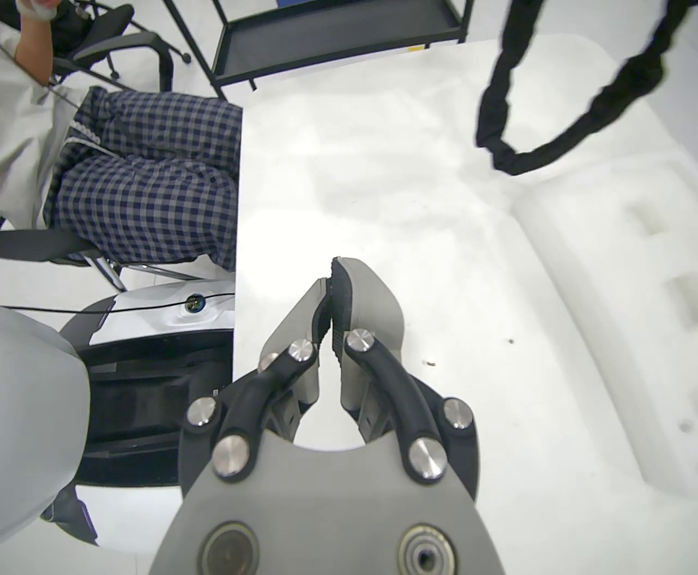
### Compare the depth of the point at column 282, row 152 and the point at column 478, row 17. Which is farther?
Looking at the point at column 282, row 152 and the point at column 478, row 17, the one further back is the point at column 478, row 17.

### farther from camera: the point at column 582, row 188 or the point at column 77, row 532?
Of the point at column 582, row 188 and the point at column 77, row 532, the one sitting further away is the point at column 77, row 532.

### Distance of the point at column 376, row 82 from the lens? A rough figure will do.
The point at column 376, row 82 has a depth from the camera of 41 cm.

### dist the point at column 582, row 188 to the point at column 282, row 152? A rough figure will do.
In the real scene, the point at column 582, row 188 and the point at column 282, row 152 are separated by 38 cm, point to point.

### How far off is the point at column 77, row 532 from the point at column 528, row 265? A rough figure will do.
The real-world distance between the point at column 528, row 265 and the point at column 77, row 532 is approximately 100 cm.

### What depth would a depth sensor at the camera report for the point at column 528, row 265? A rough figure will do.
The z-distance from the camera to the point at column 528, row 265 is 27 cm.

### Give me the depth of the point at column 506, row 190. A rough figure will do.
The point at column 506, row 190 sits 31 cm from the camera.

